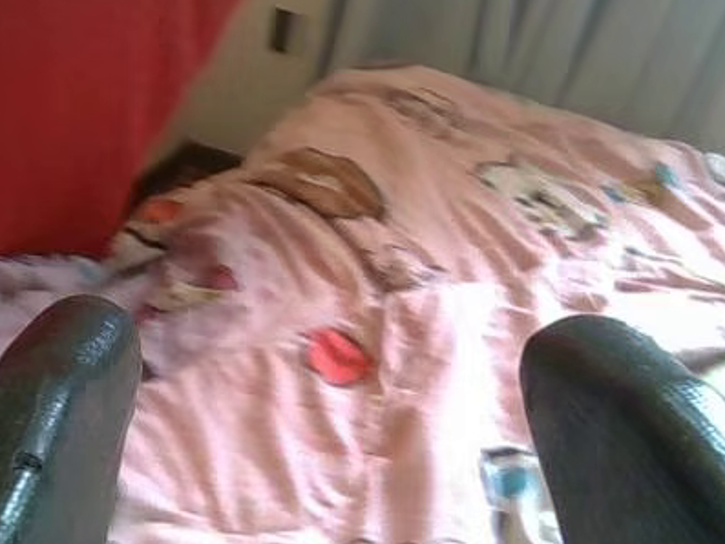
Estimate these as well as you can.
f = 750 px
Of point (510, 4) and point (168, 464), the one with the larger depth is point (510, 4).
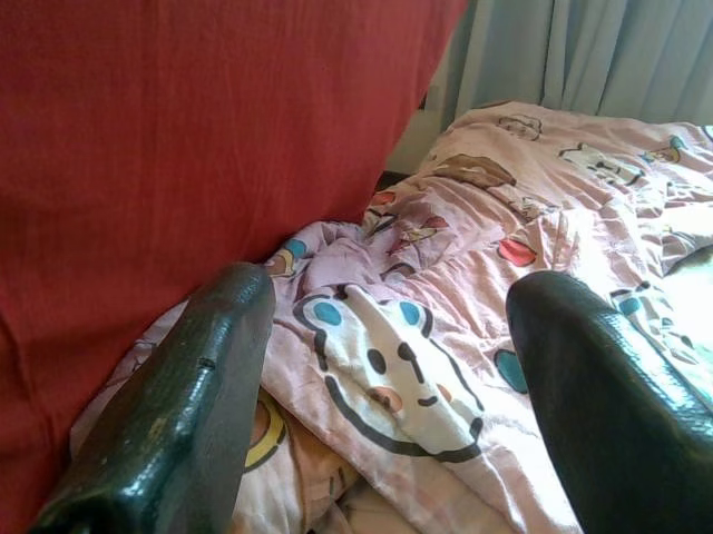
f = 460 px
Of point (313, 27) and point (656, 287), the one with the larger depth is point (656, 287).
